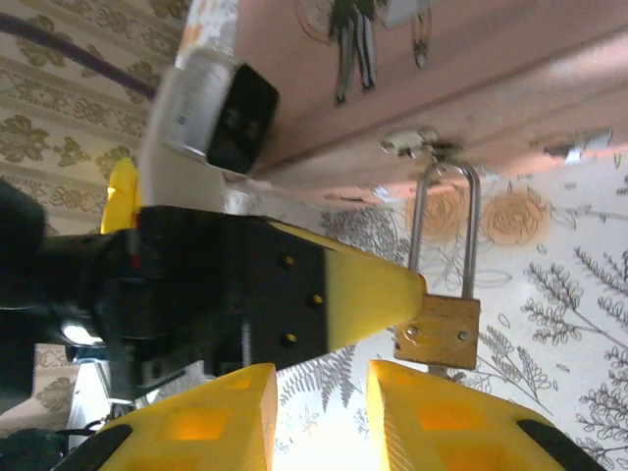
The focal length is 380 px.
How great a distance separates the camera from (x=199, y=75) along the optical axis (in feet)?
0.489

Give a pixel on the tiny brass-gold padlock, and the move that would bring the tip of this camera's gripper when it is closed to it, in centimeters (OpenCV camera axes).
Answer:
[439,334], offset (4.3, 0.0, 4.6)

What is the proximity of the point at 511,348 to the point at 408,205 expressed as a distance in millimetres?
94

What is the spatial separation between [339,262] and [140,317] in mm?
67

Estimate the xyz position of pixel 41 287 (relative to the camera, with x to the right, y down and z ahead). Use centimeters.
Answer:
(-11.9, 2.3, 16.4)

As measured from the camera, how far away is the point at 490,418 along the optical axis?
0.064m

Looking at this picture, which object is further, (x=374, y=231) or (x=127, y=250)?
(x=374, y=231)

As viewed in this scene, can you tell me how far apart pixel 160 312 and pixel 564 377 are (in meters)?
0.161

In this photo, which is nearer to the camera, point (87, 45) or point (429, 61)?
point (429, 61)

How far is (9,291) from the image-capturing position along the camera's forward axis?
5.92 inches

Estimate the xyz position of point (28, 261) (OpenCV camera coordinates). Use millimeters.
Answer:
(-118, 11, 155)

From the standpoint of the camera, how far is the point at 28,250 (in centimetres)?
15.4

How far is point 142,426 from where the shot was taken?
63 mm

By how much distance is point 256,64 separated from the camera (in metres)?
0.214

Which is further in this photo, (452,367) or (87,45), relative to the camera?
(87,45)

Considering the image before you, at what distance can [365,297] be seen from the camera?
133mm

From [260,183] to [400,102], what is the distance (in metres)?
0.092

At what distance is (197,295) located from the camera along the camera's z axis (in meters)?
0.142
